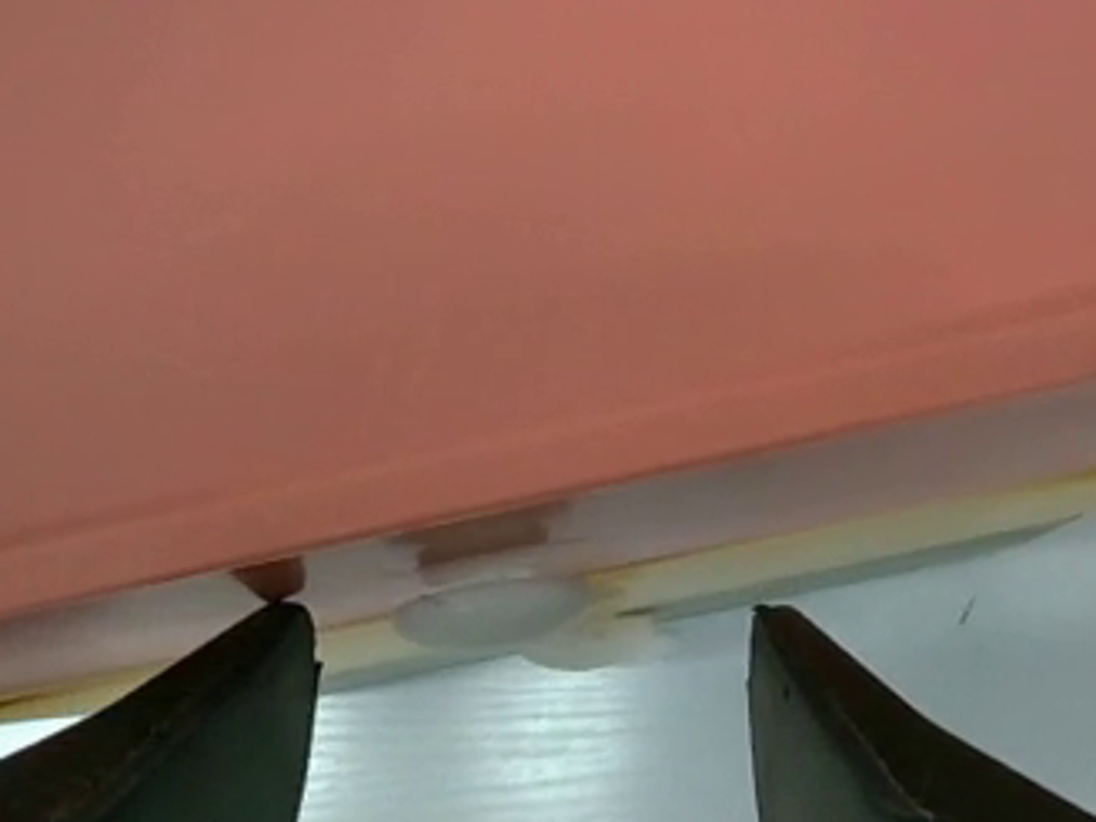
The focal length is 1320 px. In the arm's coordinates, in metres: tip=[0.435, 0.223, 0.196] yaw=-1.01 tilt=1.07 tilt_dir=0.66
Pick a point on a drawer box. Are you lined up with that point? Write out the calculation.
Drawer box: at (449, 78)
Where the gripper would land if it went straight down: (684, 685)
Offset right in the picture ≈ 0.002 m
Offset up in the picture ≈ 0.045 m
Picture right, in the arm's axes = (cos(yaw), sin(yaw)) = (cos(-1.01), sin(-1.01)) = (0.532, -0.847)
Picture up, in the arm's axes = (-sin(yaw), cos(yaw)) = (0.847, 0.532)
Move = offset right · picture right + offset up · picture up = 0.002 · (0.532, -0.847) + 0.045 · (0.847, 0.532) = (0.039, 0.022) m
New position = tip + move = (0.435, 0.223) + (0.039, 0.022) = (0.474, 0.245) m
Distance to move = √(0.039² + 0.022²) = 0.045 m
Lined up (within 0.02 m)? 0.045 ≥ 0.02, so no
